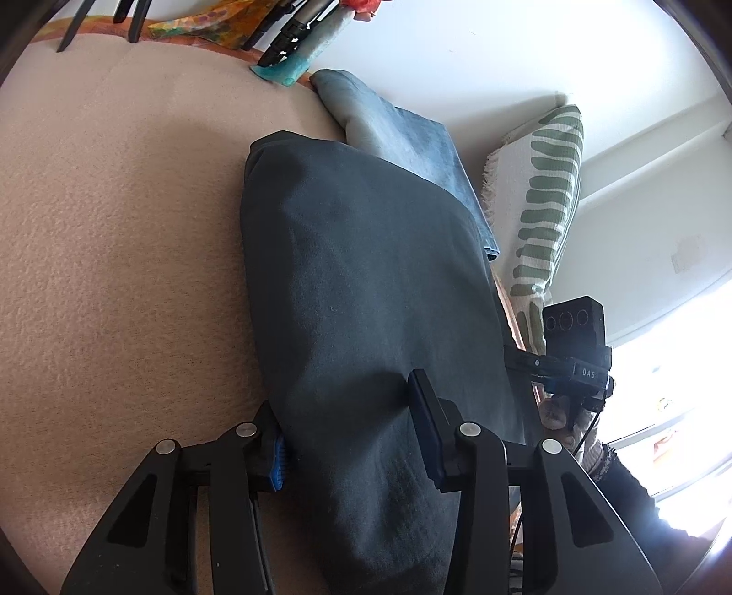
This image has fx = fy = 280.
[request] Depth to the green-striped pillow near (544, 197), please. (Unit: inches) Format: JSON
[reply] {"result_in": 20.4}
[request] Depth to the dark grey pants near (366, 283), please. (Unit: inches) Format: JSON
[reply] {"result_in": 5.0}
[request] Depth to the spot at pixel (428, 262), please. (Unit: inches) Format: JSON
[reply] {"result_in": 6.6}
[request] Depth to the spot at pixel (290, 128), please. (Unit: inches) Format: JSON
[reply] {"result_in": 8.1}
